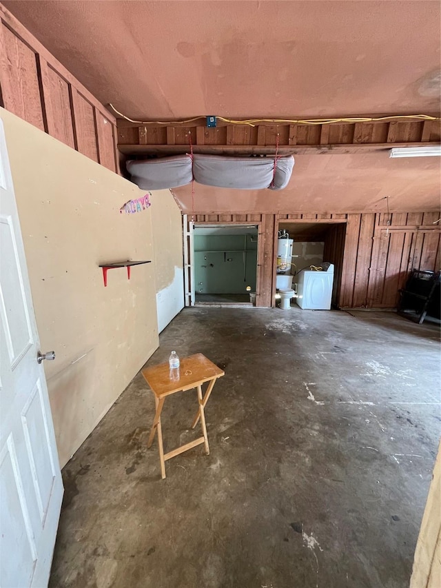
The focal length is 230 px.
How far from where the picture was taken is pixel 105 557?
108 centimetres

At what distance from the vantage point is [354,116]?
2229 millimetres

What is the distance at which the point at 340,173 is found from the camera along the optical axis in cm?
353

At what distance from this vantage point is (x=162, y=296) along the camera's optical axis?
407 cm

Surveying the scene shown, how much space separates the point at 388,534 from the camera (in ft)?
3.90

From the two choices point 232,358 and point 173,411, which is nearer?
point 173,411

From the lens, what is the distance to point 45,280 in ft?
4.46

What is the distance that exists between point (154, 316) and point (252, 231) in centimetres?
437

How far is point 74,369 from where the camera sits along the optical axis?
1.60m

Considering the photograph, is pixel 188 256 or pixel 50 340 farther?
pixel 188 256

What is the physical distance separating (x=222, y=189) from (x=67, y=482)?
424 centimetres

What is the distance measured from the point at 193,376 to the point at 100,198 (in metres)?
1.57

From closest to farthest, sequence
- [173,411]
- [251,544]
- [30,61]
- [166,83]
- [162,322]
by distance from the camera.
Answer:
[251,544]
[30,61]
[166,83]
[173,411]
[162,322]

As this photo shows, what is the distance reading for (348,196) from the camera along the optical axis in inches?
174

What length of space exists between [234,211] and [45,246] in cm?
431

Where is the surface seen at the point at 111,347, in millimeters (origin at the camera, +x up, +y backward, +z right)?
(-479, -2074, -968)

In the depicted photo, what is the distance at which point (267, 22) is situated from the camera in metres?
1.24

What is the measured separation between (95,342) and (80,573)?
1223 mm

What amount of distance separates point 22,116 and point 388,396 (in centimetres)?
357

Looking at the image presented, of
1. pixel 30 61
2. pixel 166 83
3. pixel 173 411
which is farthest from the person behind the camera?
pixel 173 411

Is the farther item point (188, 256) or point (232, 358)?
point (188, 256)

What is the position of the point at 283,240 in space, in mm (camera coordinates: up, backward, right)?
(1259, -5449, 1477)

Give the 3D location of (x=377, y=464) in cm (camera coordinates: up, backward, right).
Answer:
(-115, -157, 106)
